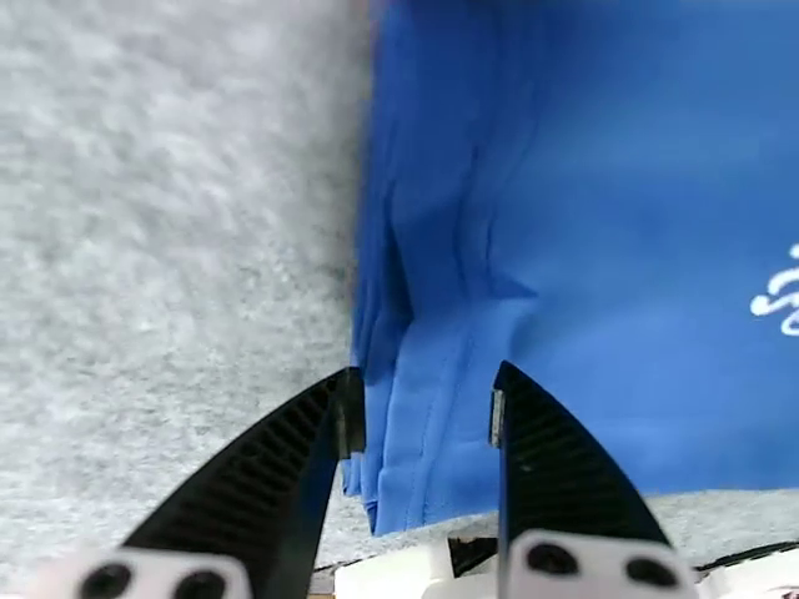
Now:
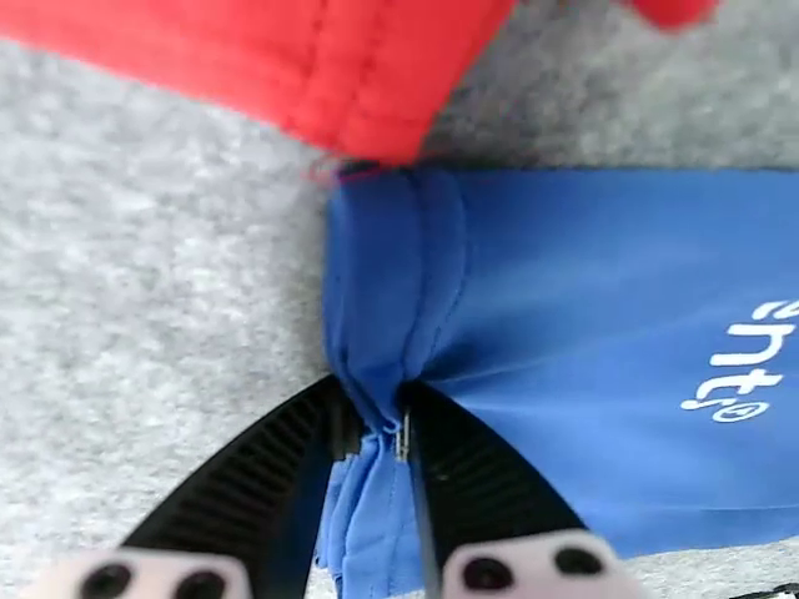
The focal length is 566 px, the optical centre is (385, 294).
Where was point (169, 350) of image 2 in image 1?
[153, 238]
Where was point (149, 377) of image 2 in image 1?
[136, 272]
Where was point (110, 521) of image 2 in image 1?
[112, 444]
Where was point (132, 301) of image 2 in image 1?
[109, 175]
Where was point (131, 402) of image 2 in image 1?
[120, 302]
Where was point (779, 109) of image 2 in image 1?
out of view
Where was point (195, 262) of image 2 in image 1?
[171, 126]
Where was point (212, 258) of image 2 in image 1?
[189, 121]
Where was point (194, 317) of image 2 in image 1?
[176, 197]
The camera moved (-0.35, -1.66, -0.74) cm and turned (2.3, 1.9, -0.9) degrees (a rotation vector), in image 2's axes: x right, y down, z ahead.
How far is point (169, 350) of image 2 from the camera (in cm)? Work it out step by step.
Match in image 1: (153, 238)
Lens distortion: small
Without the rotation = (153, 238) rotated by (-2.3, -1.9, 0.9) degrees = (132, 256)
Parallax in y = 256 - 350 = -94 px
Pixels from centre = 256 - 294 = -38 px
Depth = (focal length * move down - pixels from centre * move ahead) / parallax = (566 * (-1.66) - (-38) * (-0.74)) / (-94) = (-939.56 - 28.12) / (-94) = -967.68 / (-94) = 10.3 cm
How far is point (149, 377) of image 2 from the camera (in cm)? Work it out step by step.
Match in image 1: (136, 272)
Lens distortion: small
Without the rotation = (136, 272) rotated by (-2.3, -1.9, 0.9) degrees = (114, 290)
Parallax in y = 290 - 377 = -87 px
Pixels from centre = 290 - 294 = -4 px
Depth = (focal length * move down - pixels from centre * move ahead) / parallax = (566 * (-1.66) - (-4) * (-0.74)) / (-87) = (-939.56 - 2.96) / (-87) = -942.52 / (-87) = 10.8 cm
